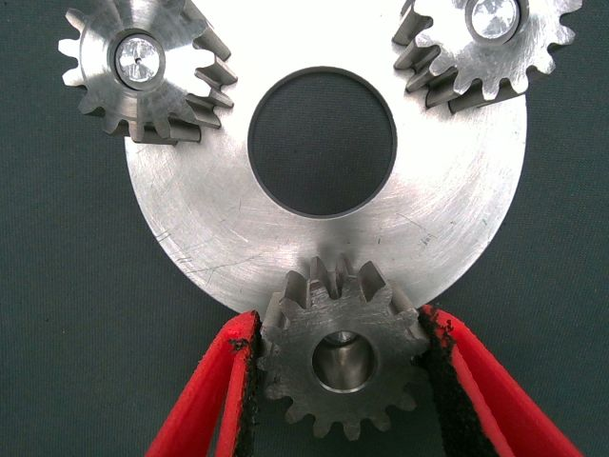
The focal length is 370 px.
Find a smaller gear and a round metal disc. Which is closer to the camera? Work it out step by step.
Smaller gear: at (316, 367), depth ≈ 8.9 cm
Round metal disc: at (439, 209), depth ≈ 12.8 cm
Compare the depths: 8.9 < 12.8
Closer: smaller gear
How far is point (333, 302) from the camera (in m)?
0.084
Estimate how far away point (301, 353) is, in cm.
8.5
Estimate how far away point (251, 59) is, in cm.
12.0
